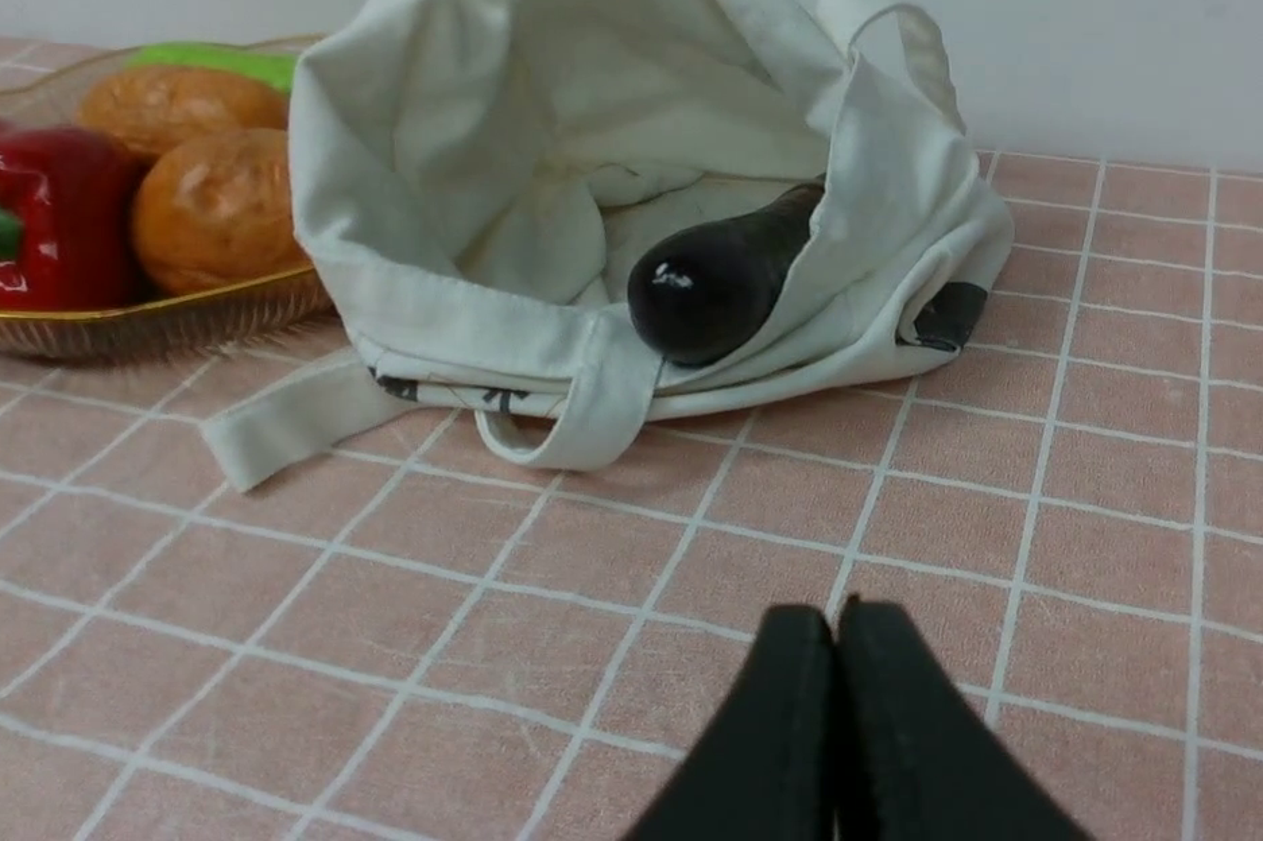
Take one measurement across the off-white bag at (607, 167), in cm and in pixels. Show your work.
Real size ~ 22.9 cm
Endpoints: (292, 185), (970, 147)
Apparent size = sqrt((970 - 292)**2 + (185 - 147)**2) = 679 px
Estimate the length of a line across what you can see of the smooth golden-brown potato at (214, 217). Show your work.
Real size ~ 5.2 cm
Endpoints: (201, 137), (225, 284)
Apparent size = sqrt((225 - 201)**2 + (284 - 137)**2) = 149 px
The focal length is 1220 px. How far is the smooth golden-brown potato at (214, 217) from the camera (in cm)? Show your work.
Distance = focal length * real size / apparent size = 1220 * 5.2 / 149 = 42.6 cm
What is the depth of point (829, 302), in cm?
40.8
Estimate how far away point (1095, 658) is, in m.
0.335
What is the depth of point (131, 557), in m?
0.356
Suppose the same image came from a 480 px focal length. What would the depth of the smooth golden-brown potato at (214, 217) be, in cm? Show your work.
Distance = focal length * real size / apparent size = 480 * 5.2 / 149 = 16.8 cm
